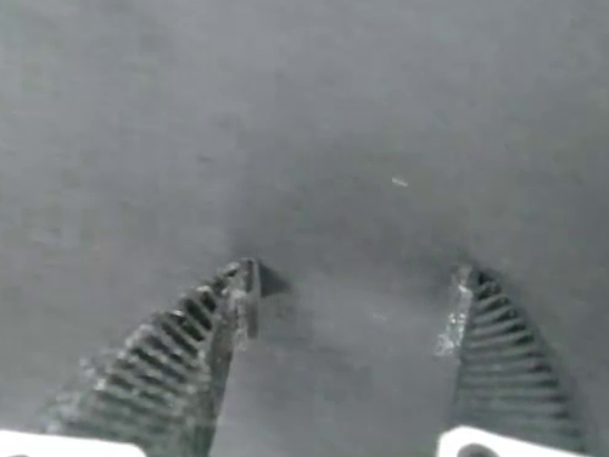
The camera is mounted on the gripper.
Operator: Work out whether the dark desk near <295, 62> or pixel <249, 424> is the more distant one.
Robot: pixel <249, 424>
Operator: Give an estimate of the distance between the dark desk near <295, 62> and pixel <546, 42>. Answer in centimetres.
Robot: 4.4 cm
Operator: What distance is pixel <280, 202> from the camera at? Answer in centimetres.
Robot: 11.0 cm
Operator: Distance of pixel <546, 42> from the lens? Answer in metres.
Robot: 0.096 m
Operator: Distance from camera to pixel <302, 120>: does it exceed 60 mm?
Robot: yes
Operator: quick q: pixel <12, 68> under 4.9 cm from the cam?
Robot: no
